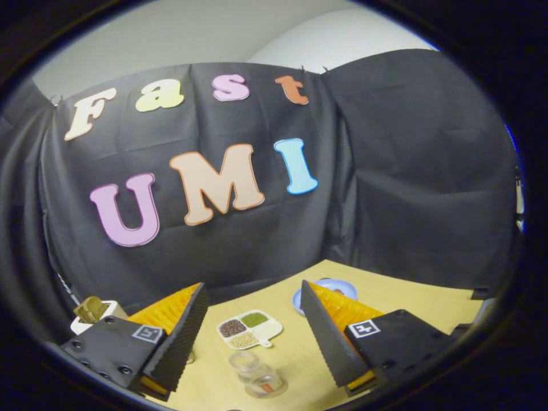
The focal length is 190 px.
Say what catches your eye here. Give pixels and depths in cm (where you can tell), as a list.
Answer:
- white divided dish (249,329): 36.8 cm
- white container (92,315)
- wooden table (400,297): 38.7 cm
- small clear jar-like bottle (268,386)
- clear glass cup (244,362)

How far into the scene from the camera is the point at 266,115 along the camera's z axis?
750 millimetres

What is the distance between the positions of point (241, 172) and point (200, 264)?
433 mm

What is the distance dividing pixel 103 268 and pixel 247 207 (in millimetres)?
680

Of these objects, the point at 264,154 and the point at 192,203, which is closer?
the point at 192,203

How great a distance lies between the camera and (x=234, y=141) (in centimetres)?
69.2

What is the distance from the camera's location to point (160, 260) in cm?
57.4

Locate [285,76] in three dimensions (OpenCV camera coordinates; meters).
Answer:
(0.084, -0.827, 0.802)

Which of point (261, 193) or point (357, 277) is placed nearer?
point (357, 277)

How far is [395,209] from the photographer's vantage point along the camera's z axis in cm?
75.6

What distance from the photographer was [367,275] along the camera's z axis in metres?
0.558

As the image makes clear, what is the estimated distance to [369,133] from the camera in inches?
31.28

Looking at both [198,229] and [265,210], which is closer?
[198,229]

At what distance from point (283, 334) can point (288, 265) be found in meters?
0.435

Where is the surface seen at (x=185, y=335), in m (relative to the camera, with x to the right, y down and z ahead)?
(-0.049, 0.085, 0.072)

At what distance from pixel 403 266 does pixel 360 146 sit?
28.61 inches

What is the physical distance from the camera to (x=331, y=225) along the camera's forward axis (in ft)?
2.839

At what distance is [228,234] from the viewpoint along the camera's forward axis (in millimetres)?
683
